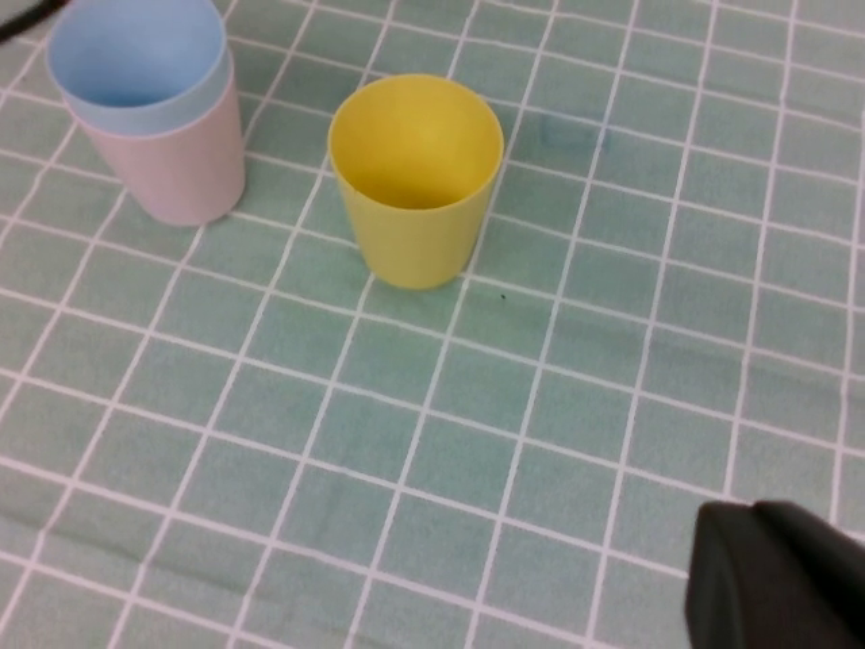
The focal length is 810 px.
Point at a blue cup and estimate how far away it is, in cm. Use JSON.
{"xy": [135, 62], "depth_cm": 40.2}
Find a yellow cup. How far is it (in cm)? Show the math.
Location: (414, 176)
Endpoints: (393, 75), (458, 273)
Size in pixels = √((458 - 393)² + (273 - 75)²) = 208 px
Actual size ≈ 10.3 cm
Distance = focal length · actual size / size in pixels = 810 · 10.3 / 208 = 40.1 cm
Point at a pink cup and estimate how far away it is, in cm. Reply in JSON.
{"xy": [168, 168], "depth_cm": 38.9}
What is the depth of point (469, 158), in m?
0.403
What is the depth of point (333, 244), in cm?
44.0
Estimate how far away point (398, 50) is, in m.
0.505
